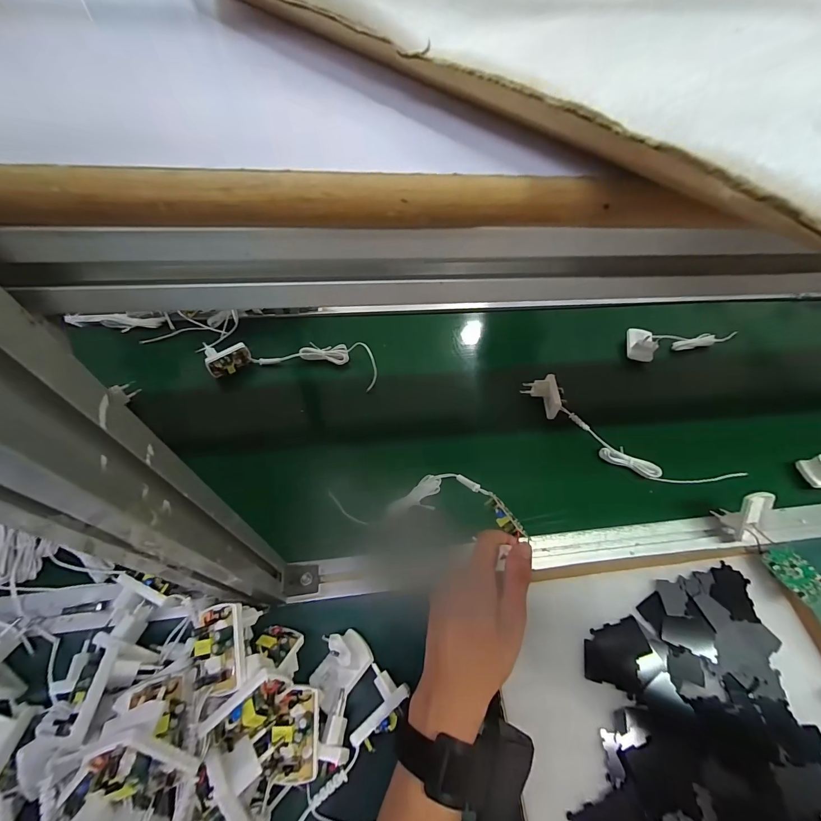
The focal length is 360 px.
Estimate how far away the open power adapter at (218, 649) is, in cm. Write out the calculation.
Opposite edges: (215, 604), (221, 695)
Actual span ≈ 7.1 cm
Span in pixels = √((221 - 215)² + (695 - 604)²) = 91 px
Distance from the camera = focal length · actual span / span in pixels = 360 · 7.1 / 91 = 28.1 cm
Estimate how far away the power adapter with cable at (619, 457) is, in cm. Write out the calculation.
Opposite edges: (523, 384), (714, 482)
Actual span ≈ 29.7 cm
Span in pixels = √((714 - 523)² + (482 - 384)²) = 215 px
Distance from the camera = focal length · actual span / span in pixels = 360 · 29.7 / 215 = 49.7 cm
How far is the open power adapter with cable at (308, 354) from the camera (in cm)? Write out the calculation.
Opposite edges: (203, 351), (377, 367)
Actual span ≈ 26.9 cm
Span in pixels = √((377 - 203)² + (367 - 351)²) = 175 px
Distance from the camera = focal length · actual span / span in pixels = 360 · 26.9 / 175 = 55.3 cm
